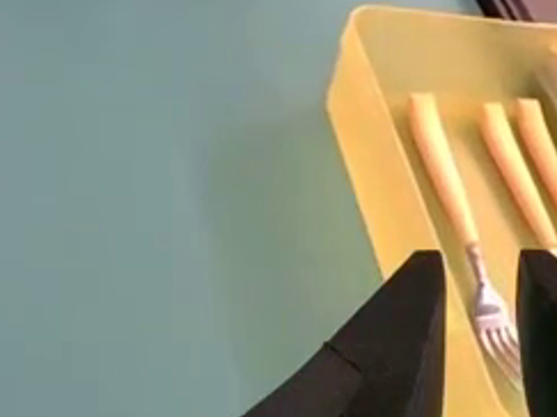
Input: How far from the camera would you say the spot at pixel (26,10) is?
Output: Roughly 43.7 cm
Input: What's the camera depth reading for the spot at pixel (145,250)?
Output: Roughly 37.6 cm
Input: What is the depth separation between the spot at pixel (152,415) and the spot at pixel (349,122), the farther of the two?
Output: Roughly 9.6 cm
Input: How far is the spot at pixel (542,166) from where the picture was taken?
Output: Roughly 47.6 cm
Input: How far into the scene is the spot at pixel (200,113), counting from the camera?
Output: Roughly 43.2 cm
